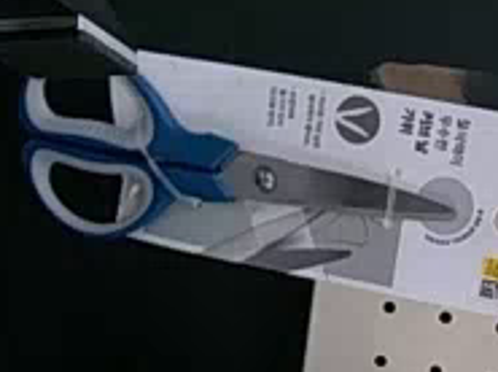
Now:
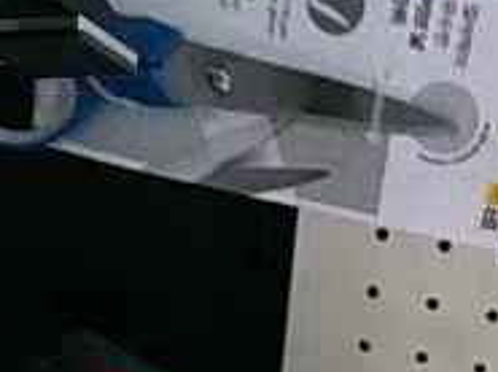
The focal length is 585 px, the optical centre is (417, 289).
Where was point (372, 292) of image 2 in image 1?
[380, 361]
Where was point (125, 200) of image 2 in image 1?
[157, 281]
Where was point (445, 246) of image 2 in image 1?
[446, 318]
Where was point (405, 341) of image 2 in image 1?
out of view
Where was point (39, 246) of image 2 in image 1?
[75, 323]
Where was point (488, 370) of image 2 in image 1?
out of view
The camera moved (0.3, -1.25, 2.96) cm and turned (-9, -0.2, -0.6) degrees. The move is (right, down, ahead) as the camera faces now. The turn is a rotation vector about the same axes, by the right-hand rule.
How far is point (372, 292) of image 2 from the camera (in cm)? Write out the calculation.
Match in image 1: (380, 361)
Lens distortion: small
Without the rotation = (380, 361) rotated by (9, 0.2, 0.6) degrees = (382, 268)
Parallax in y = 268 − 292 = -24 px
Pixels from centre = 268 − 289 = -21 px
Depth = (focal length × move down − pixels from centre × move ahead) ÷ parallax = (585 × (-1.25) − (-21) × 2.96) ÷ (-24) = (-731.25 − (-62.16)) ÷ (-24) = -669.09 ÷ (-24) = 27.9 cm
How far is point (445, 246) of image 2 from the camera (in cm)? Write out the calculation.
Match in image 1: (446, 318)
Lens distortion: small
Without the rotation = (446, 318) rotated by (9, 0.2, 0.6) degrees = (448, 226)
Parallax in y = 226 − 246 = -20 px
Pixels from centre = 226 − 289 = -63 px
Depth = (focal length × move down − pixels from centre × move ahead) ÷ parallax = (585 × (-1.25) − (-63) × 2.96) ÷ (-20) = (-731.25 − (-186.48)) ÷ (-20) = -544.77 ÷ (-20) = 27.2 cm
